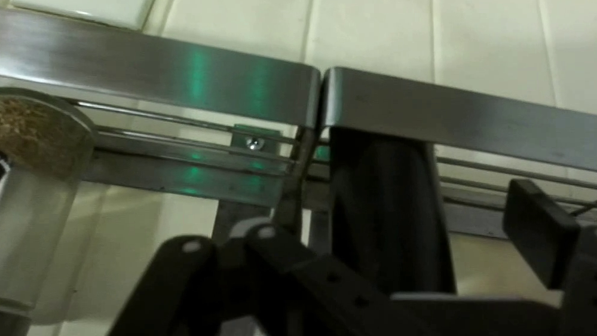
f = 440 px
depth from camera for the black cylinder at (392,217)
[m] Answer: 0.134
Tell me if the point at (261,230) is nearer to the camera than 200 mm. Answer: yes
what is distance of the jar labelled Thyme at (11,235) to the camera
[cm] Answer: 15.2
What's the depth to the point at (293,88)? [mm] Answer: 146
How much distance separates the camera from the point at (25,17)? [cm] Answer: 14.1
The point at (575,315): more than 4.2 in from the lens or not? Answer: no
